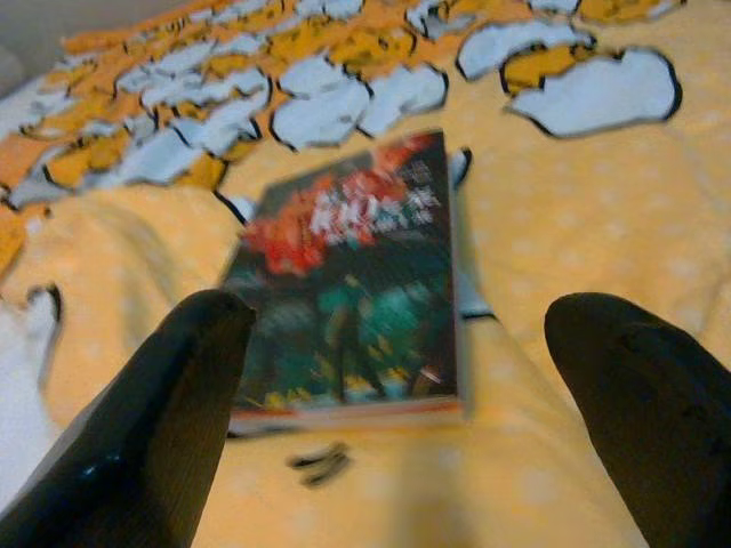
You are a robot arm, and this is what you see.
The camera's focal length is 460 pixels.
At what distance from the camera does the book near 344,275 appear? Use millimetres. 234 mm
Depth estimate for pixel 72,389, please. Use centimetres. 23.7 cm
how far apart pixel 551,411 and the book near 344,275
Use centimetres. 11.2 cm
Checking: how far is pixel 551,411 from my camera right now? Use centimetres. 18.2 cm
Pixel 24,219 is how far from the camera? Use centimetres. 40.4 cm
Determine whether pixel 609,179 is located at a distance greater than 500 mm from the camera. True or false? false
